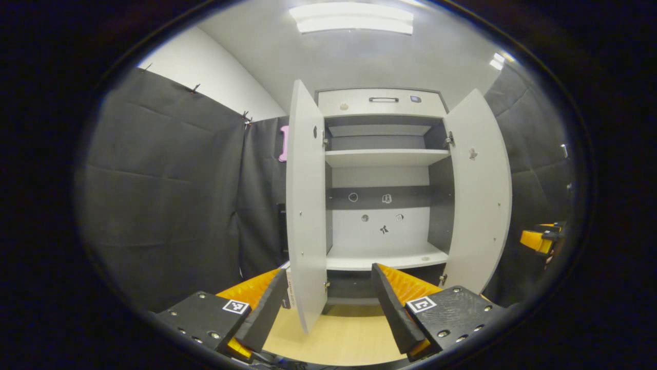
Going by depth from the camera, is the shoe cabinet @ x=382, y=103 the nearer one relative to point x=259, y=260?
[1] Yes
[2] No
1
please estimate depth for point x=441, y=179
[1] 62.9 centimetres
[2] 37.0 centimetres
1
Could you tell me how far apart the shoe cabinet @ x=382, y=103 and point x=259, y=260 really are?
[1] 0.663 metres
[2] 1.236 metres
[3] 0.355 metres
2
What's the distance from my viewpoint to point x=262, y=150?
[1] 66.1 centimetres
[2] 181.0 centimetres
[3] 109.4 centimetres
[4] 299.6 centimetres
3
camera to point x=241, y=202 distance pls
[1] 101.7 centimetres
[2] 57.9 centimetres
1
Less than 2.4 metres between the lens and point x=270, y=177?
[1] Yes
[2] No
1
